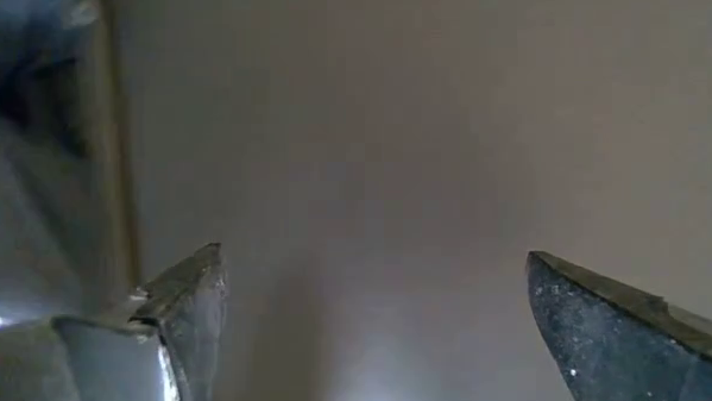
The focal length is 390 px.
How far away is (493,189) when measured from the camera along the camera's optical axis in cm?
20.1

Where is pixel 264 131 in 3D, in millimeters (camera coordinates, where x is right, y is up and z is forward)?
(-54, 41, 232)

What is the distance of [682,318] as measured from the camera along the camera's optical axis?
63 mm

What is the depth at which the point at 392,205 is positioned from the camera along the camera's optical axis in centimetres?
21.5

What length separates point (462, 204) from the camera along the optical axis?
205 mm

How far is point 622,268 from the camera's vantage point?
0.616ft

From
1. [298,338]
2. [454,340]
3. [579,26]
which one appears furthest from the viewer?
[298,338]

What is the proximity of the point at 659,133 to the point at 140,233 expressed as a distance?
12.05 inches

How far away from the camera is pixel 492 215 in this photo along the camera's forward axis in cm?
20.2

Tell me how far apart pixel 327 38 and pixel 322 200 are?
9.1cm

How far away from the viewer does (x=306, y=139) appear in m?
0.225

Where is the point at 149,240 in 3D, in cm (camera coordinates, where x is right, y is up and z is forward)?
(-13.9, -2.7, 26.1)

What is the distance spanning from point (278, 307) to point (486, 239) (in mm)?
131

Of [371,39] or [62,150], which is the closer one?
[371,39]

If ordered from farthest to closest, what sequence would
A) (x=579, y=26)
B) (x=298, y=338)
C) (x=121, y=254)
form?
(x=121, y=254) > (x=298, y=338) > (x=579, y=26)

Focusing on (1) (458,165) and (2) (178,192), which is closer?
(1) (458,165)

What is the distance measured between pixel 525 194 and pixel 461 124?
49 mm

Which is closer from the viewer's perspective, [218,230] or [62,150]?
[218,230]

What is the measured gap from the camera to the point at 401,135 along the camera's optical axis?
211 millimetres

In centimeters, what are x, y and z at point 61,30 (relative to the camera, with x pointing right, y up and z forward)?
(-19.8, 11.4, 26.4)

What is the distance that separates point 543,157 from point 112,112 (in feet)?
0.880

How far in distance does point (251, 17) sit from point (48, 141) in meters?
0.177

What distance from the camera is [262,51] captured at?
228 mm
